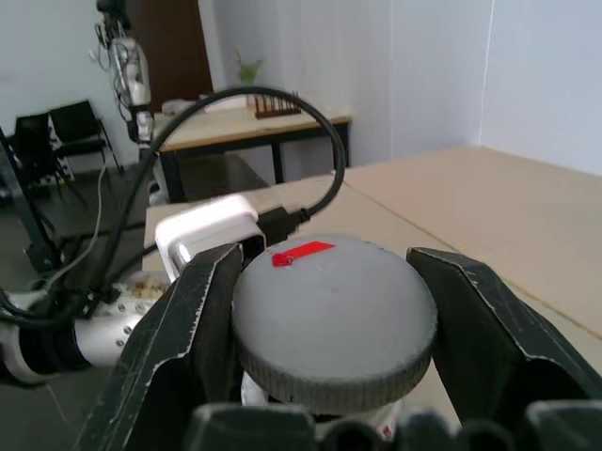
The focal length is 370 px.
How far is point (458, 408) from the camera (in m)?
0.076
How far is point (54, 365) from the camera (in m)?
0.257
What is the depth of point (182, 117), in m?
0.186
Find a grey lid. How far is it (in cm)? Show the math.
Location: (335, 328)
Edge pixels: (233, 324), (435, 324)
Span in pixels = 435 - 233 = 202 px
Physical span ~ 4.3 cm
Depth = focal length * physical span / span in pixels = 370 * 4.3 / 202 = 7.9 cm
